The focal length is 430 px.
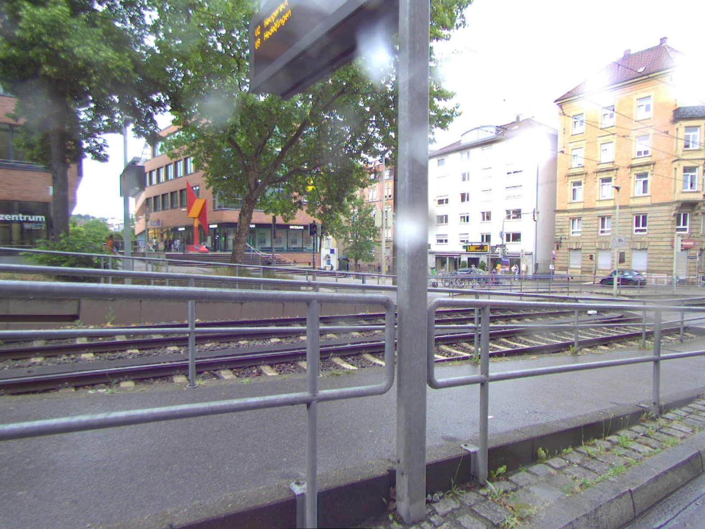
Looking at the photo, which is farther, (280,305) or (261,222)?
(261,222)

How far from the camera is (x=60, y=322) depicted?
28.9ft

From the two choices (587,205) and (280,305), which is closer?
(280,305)

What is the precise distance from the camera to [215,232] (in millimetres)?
44078

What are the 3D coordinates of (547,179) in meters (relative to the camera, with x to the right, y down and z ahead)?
(24.43, -10.22, 55.43)

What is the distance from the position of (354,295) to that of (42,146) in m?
17.1

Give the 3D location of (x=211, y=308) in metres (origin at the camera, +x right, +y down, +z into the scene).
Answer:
(-3.50, 1.04, 10.60)

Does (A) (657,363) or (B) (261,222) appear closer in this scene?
(A) (657,363)

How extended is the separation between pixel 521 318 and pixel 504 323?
1.91m

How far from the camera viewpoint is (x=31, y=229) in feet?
73.1

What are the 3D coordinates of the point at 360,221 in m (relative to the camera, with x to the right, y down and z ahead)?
(0.89, -4.82, 50.59)

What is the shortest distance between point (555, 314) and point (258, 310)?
30.6 ft

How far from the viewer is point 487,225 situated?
192 ft

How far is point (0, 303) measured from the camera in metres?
8.18

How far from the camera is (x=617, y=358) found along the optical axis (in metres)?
6.81

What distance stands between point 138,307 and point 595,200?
49.1 m

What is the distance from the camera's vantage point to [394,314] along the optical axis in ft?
41.1

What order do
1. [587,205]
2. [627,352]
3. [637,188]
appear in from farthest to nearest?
[587,205] → [637,188] → [627,352]

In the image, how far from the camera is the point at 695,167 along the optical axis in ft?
134

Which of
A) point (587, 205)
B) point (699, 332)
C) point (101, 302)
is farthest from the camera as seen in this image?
point (587, 205)

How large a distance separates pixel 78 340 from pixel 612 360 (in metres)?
8.84

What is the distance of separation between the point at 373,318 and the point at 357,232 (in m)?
38.0

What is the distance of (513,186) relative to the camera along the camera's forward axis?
55.5 metres
